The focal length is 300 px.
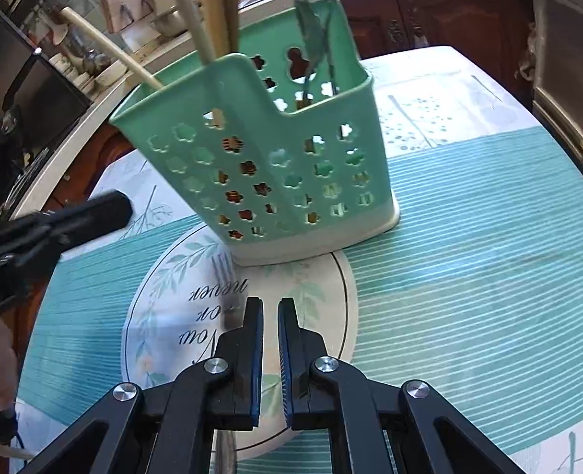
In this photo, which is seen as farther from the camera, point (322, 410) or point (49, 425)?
point (49, 425)

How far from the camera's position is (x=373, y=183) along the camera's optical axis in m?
0.139

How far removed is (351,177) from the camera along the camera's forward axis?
13.6cm

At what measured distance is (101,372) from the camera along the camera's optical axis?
0.165 meters

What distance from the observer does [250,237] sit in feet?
0.531

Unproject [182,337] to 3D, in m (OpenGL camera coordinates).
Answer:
(-0.064, -0.060, -0.163)

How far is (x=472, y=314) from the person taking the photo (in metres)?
0.116

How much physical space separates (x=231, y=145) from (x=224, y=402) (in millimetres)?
96

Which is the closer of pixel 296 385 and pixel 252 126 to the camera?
pixel 296 385

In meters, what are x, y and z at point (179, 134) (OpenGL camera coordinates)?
(-0.046, 0.043, -0.112)

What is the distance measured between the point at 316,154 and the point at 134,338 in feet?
0.543

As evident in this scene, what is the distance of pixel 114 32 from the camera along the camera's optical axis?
2.792 ft

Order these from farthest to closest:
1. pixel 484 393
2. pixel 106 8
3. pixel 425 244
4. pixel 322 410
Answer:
pixel 106 8 → pixel 425 244 → pixel 484 393 → pixel 322 410

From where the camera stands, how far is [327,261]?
6.38 inches

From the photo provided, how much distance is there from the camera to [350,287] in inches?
5.81

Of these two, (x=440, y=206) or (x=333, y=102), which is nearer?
(x=333, y=102)

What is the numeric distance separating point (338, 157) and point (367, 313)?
0.073 metres

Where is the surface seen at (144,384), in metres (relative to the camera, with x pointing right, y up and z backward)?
(-0.088, -0.090, -0.149)

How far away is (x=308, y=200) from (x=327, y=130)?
0.040 metres

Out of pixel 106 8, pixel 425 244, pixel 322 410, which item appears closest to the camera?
pixel 322 410

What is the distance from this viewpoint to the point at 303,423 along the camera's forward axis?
0.064 m

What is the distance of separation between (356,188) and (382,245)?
36 millimetres

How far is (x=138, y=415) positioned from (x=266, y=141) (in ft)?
0.351
